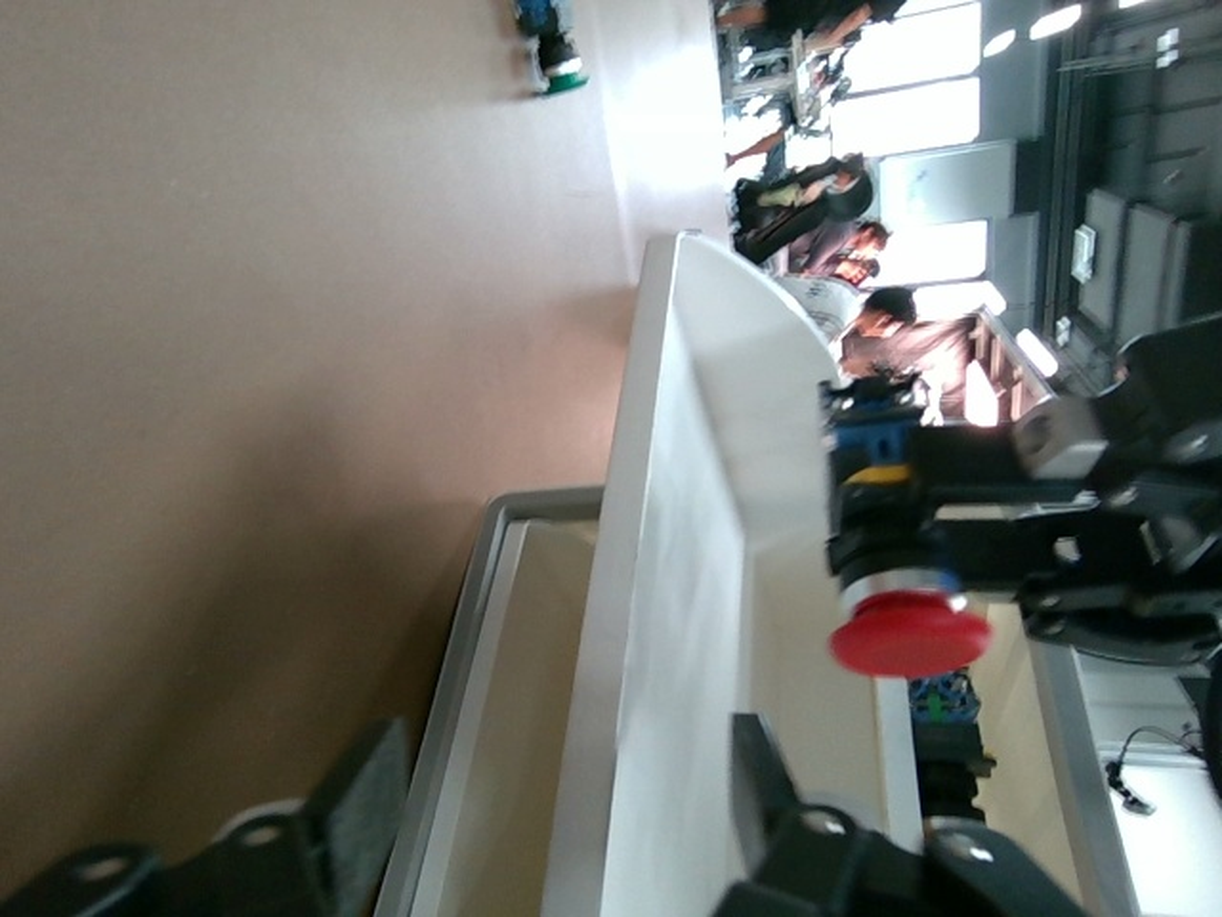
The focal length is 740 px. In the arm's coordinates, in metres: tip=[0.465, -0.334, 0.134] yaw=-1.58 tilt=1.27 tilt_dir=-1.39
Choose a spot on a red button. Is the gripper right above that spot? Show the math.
Red button: at (902, 635)
Going straight down, the gripper lands at: (107, 710)
Gap right in the picture ≈ 0.032 m
Gap up in the picture ≈ 0.022 m
Picture right, in the arm's axes = (cos(yaw), sin(yaw)) = (cos(-1.58), sin(-1.58)) = (-0.009, -1.000)
Picture up, in the arm's axes = (-sin(yaw), cos(yaw)) = (1.000, -0.009)
Move = gap right × picture right + gap up × picture up = 0.032 × (-0.009, -1.000) + 0.022 × (1.000, -0.009) = (0.022, -0.032) m
Goal = tip + move = (0.465, -0.334) + (0.022, -0.032) = (0.487, -0.366) m
Length of the move = √(0.022² + (-0.032)²) = 0.039 m
Lined up (within 0.02 m)? 0.039 ≥ 0.02, so no
